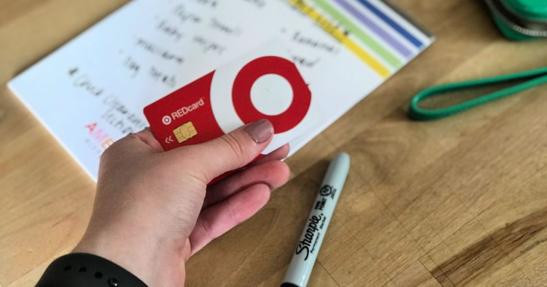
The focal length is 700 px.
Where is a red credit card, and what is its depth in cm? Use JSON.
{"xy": [237, 102], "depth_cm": 37.6}
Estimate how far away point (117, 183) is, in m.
0.341
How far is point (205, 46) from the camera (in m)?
0.426
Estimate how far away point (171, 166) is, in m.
0.341
